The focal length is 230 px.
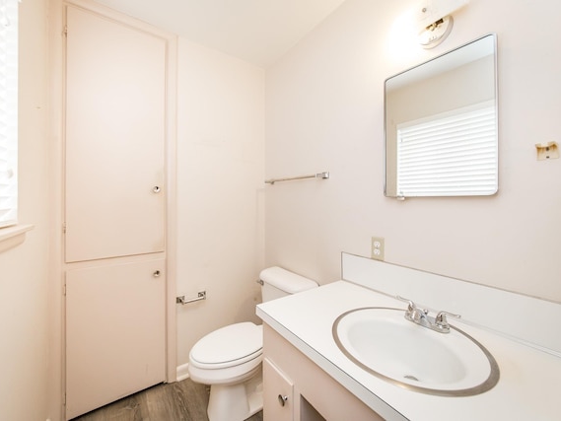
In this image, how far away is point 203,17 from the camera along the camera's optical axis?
4.72 ft

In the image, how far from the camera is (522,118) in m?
0.74

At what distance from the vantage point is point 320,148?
58.0 inches

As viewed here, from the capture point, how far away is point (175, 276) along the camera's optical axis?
63.7 inches

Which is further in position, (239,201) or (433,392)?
(239,201)

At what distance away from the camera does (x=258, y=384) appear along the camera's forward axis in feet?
5.05

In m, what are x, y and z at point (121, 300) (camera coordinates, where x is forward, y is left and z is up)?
(1.44, 0.98, -0.55)

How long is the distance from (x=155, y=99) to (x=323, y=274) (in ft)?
5.16

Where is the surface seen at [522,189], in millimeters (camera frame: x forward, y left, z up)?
(747, -787, 67)

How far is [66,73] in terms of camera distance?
1274 millimetres

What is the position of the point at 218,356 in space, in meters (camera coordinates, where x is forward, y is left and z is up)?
(1.26, 0.33, -0.79)

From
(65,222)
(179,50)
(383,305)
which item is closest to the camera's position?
(383,305)

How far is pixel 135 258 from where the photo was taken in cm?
149

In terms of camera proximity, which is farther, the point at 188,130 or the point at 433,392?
the point at 188,130

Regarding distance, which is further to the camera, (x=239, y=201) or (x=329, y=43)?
(x=239, y=201)

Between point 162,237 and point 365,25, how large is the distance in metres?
1.72

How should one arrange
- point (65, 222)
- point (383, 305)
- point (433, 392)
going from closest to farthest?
point (433, 392)
point (383, 305)
point (65, 222)

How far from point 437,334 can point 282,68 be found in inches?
75.2

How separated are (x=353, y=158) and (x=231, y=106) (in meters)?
1.11

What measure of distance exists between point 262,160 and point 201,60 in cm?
84

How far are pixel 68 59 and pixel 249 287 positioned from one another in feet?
6.09

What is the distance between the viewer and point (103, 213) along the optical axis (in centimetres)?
138

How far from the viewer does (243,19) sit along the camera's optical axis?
145cm
